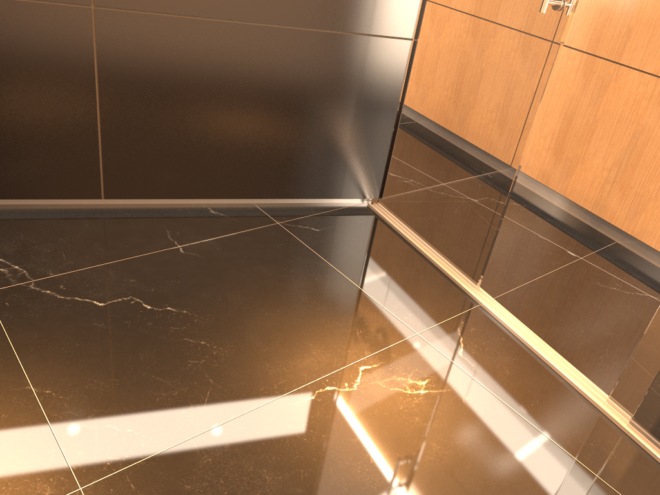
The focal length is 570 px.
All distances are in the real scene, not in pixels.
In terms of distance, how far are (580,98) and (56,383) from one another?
3.15 meters

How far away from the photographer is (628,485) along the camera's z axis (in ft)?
5.97

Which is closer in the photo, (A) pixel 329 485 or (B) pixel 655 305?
(A) pixel 329 485

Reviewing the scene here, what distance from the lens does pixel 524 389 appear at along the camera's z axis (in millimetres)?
2136

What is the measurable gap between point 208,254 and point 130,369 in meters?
0.78

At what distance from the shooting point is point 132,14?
2391mm

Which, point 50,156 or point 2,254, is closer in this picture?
point 2,254

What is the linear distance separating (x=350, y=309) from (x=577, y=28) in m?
2.29

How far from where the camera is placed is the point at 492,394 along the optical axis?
209 cm

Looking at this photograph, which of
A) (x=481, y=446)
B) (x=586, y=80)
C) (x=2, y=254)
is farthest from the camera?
(x=586, y=80)

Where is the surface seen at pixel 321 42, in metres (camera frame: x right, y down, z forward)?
(-0.04, -0.96, 2.70)

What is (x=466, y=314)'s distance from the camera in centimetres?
250

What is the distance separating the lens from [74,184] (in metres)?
2.69

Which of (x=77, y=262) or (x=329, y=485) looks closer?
(x=329, y=485)

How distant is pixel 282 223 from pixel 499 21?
4.52ft

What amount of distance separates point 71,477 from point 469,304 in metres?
1.72

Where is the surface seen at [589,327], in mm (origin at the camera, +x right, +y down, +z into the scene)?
(1164, 357, 2564)

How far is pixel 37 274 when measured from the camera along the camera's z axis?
2278 millimetres

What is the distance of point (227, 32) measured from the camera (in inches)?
100

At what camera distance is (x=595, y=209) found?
3422 millimetres

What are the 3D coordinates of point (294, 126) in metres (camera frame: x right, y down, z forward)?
(-0.18, -0.61, 2.88)

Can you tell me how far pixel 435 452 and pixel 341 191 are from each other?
1679 mm

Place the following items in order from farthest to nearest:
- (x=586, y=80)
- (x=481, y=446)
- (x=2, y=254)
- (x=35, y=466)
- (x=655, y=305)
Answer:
(x=586, y=80)
(x=655, y=305)
(x=2, y=254)
(x=481, y=446)
(x=35, y=466)
